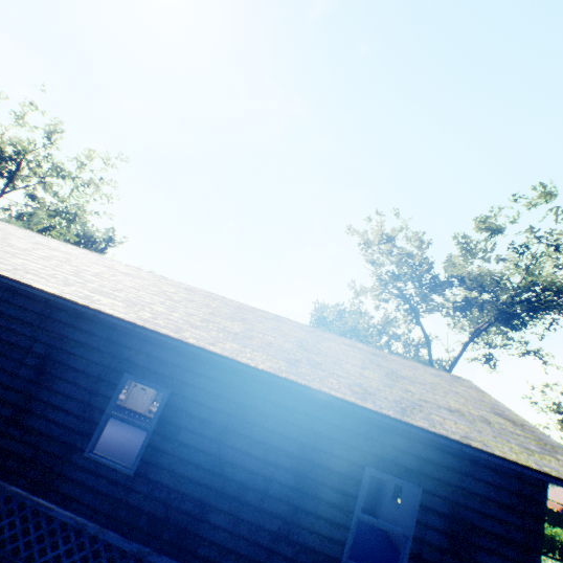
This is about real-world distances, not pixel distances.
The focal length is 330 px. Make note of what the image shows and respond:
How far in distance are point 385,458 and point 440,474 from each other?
0.99 meters

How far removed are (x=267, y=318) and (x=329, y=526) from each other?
605 cm

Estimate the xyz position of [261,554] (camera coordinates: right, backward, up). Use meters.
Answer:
(-0.34, -5.67, -4.68)

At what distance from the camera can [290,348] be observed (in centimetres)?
748

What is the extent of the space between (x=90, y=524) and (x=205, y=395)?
2808 millimetres

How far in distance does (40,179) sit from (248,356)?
40.7 metres

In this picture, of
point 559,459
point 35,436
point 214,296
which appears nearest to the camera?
point 559,459

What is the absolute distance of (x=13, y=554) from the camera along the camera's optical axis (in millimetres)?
6232

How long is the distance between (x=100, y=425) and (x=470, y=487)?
6.93m

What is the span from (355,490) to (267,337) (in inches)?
140

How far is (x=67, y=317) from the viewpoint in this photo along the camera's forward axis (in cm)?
736

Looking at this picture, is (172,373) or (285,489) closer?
(285,489)

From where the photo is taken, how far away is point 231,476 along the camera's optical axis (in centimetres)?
610

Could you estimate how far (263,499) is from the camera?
19.5ft

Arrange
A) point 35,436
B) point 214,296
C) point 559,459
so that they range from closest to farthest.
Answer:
point 559,459
point 35,436
point 214,296

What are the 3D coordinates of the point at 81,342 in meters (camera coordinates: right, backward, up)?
(-4.17, -7.15, -1.31)

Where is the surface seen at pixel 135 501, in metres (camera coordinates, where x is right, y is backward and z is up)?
(-2.61, -6.07, -3.99)

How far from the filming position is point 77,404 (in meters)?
6.72

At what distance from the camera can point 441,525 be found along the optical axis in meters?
5.63

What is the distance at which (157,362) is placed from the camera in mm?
6905

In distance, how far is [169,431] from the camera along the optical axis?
21.1ft

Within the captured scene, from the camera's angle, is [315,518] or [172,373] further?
[172,373]
